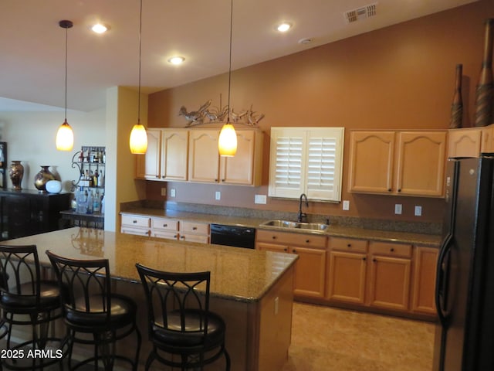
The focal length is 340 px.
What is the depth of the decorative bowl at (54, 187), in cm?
602.0
